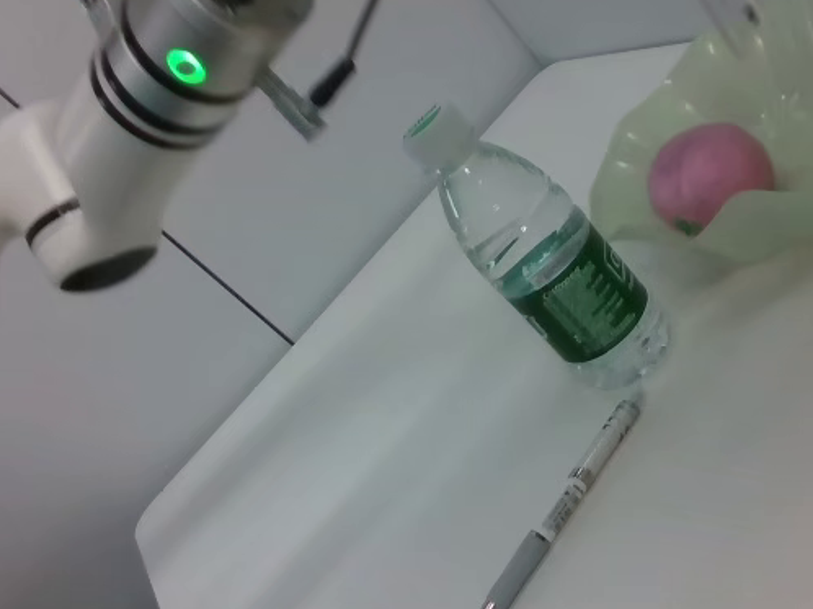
the bottle span across (meters):
0.060
the bottle real-world length (meters):
0.180
the bottle z distance from camera (meters):
0.497
